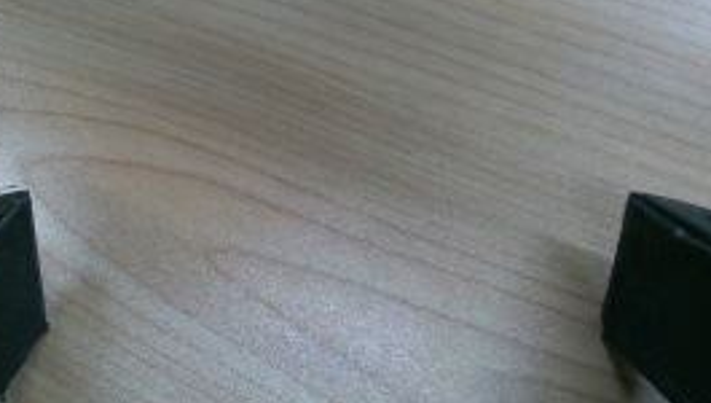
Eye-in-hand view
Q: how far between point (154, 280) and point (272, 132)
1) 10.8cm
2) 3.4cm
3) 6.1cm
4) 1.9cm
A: 2
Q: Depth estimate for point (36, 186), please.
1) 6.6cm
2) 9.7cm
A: 2
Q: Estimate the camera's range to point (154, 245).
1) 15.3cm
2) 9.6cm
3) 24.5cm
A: 2
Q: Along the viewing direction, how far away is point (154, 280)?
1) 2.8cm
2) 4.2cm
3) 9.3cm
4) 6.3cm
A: 3
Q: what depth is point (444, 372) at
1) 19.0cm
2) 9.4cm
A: 2
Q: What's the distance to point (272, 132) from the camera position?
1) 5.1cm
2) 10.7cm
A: 2
